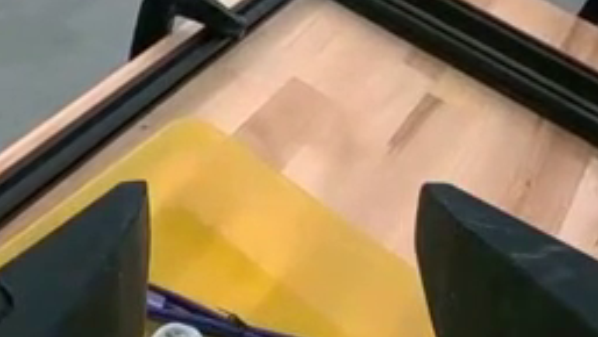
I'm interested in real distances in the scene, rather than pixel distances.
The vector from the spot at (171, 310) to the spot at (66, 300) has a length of 355 mm.
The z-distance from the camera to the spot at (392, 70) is 633 mm.
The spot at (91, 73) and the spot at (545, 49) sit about 1255 mm from each other.
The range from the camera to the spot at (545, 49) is 683 mm.
